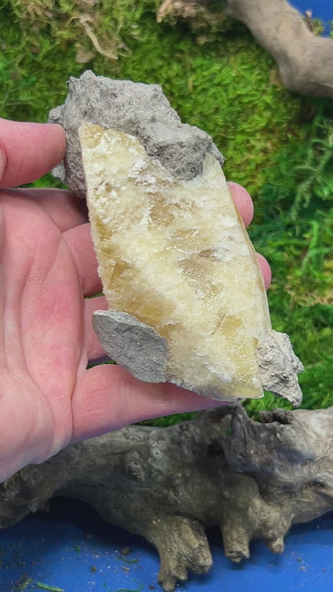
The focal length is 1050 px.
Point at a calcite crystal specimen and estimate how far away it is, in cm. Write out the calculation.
Position in the image: (171, 250)
Opposite edges: (90, 73), (236, 397)
Apparent span = √((236 − 90)² + (397 − 73)²) = 355 px
True span ≈ 11.0 cm
Depth = focal length × true span ÷ apparent span = 1050 × 11.0 ÷ 355 = 32.5 cm
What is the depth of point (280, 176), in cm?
44.1
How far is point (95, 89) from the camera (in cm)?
35.0
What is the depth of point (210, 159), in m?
0.340
